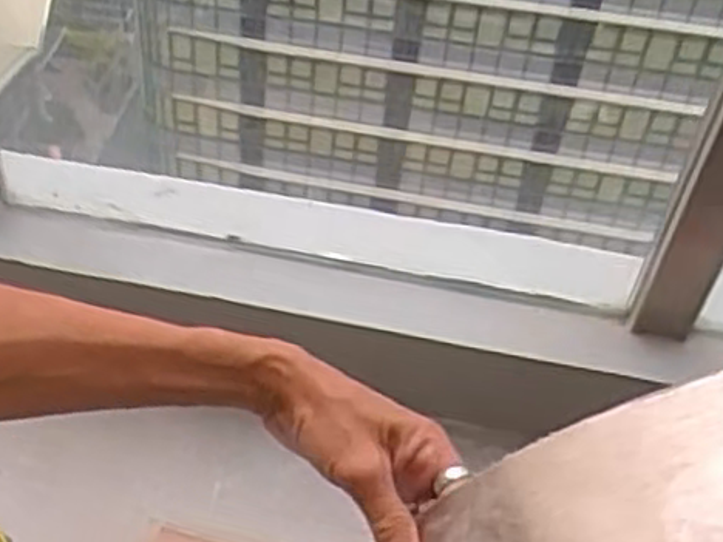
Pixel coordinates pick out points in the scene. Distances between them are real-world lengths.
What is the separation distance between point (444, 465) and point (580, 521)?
10.0 cm

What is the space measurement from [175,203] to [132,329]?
1.678ft

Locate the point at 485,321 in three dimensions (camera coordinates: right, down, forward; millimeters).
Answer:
(117, 49, 970)

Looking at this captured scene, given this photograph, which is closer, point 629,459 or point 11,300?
point 629,459

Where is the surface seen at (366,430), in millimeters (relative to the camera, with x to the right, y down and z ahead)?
(3, 82, 515)

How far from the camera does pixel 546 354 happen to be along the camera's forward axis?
949mm

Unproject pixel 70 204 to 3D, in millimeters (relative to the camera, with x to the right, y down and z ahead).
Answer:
(-303, -70, 1021)

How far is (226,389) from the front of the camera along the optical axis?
524 millimetres

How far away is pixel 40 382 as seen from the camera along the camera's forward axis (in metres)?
0.491

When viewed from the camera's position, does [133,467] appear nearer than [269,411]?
No

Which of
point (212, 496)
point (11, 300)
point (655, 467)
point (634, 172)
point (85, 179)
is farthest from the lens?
point (85, 179)

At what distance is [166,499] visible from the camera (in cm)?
92.9

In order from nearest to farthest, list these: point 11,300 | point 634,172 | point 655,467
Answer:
point 655,467 < point 11,300 < point 634,172

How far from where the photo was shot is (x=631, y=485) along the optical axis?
1.423 feet

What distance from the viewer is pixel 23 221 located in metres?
1.019

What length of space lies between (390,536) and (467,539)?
0.151 ft

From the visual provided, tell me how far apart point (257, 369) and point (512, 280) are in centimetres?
52.5

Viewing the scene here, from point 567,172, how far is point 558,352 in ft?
1.356

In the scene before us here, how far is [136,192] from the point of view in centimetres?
101.3

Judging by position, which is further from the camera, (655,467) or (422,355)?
(422,355)

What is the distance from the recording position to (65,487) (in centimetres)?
92.8

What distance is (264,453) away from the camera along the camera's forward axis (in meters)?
0.957

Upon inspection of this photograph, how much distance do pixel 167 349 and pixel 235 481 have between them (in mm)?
462
